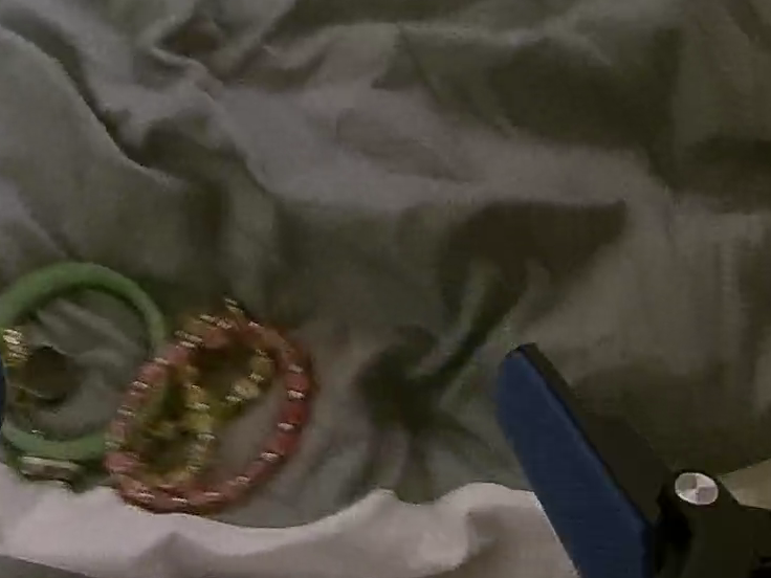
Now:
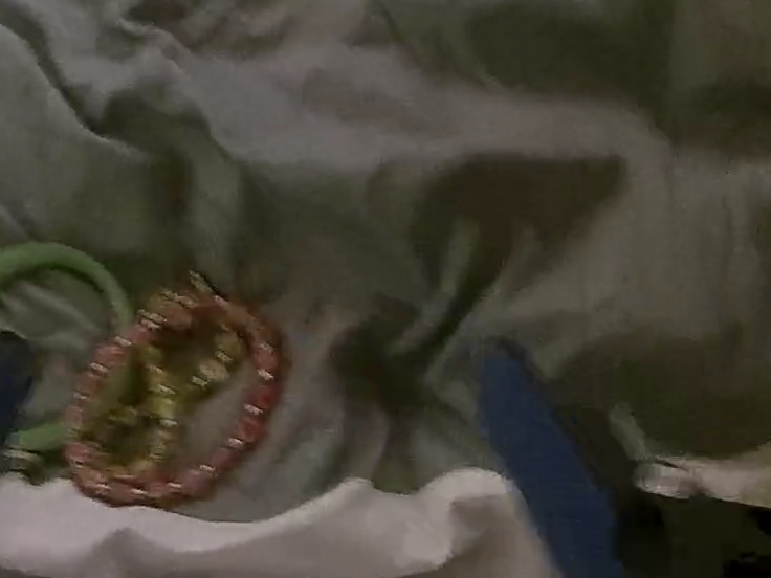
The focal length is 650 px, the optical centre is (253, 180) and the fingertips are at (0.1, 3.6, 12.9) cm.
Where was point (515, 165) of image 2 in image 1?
[529, 210]
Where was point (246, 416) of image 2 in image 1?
[279, 432]
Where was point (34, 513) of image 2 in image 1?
[79, 519]
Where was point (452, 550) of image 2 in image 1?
[466, 555]
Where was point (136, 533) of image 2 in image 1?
[183, 537]
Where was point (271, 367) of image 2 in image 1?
[302, 387]
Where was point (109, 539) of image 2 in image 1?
[158, 543]
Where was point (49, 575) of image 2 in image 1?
[101, 576]
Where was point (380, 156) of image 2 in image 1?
[408, 198]
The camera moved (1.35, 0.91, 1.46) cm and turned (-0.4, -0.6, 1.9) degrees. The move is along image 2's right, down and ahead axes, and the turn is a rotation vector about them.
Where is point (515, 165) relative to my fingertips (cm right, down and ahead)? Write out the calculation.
In image 1: (529, 210)
Lens distortion: too large to triangulate
Depth ≈ 16.4 cm
Right of the camera ≈ 7.0 cm
Down from the camera ≈ -0.4 cm
From the fingertips = (right, down, depth) - fingertips = (7.0, -0.4, 16.4) - (0.1, 3.6, 12.9) = (6.9, -4.0, 3.5) cm
Between the fingers? no
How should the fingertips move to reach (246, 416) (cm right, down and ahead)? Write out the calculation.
In image 1: (279, 432)
Lens distortion: small
Corrected for the turn = (279, 432) rotated by (0.4, 0.6, -1.9) degrees = (294, 426)
Parallax in x = 294 - 246 = 48 px
Pixels from centre = 294 - 253 = 41 px
Depth = (focal length * move right - pixels from centre * move ahead) / parallax = (650 * 1.35 - 41 * 1.46) / 48 = (877.5 - 59.86) / 48 = 817.64 / 48 = 17.0 cm
Right of the camera ≈ -0.2 cm
Down from the camera ≈ 6.5 cm
From the fingertips = (right, down, depth) - fingertips = (-0.2, 6.5, 17.0) - (0.1, 3.6, 12.9) = (-0.3, 2.9, 4.1) cm
Between the fingers? no
